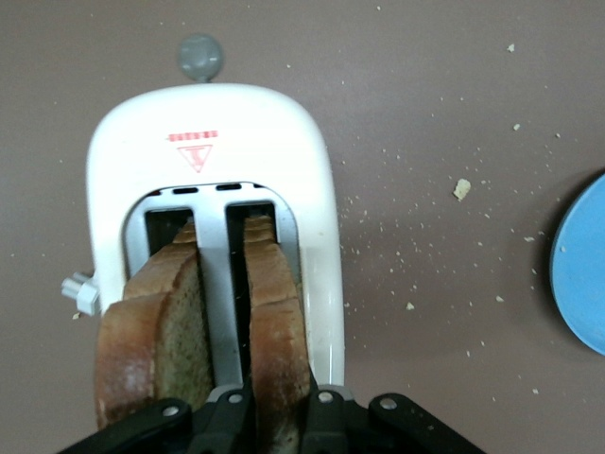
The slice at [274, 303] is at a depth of 5 inches.
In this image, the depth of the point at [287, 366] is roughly 5 inches.
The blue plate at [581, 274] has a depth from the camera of 14 inches.
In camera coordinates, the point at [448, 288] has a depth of 14 inches.
